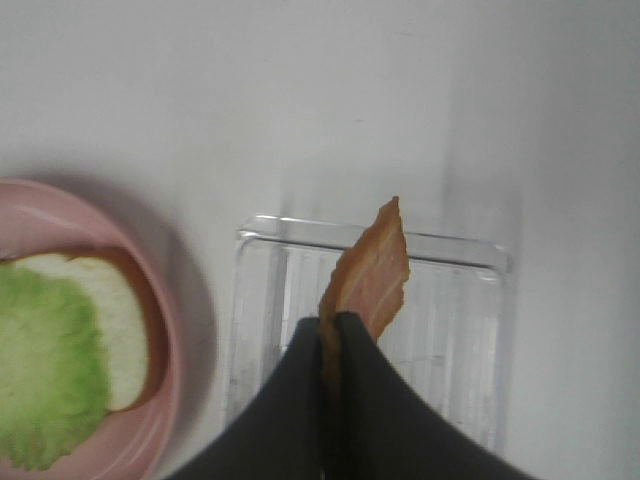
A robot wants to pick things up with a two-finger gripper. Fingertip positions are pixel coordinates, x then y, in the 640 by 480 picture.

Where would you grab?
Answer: [[293, 189], [313, 274]]

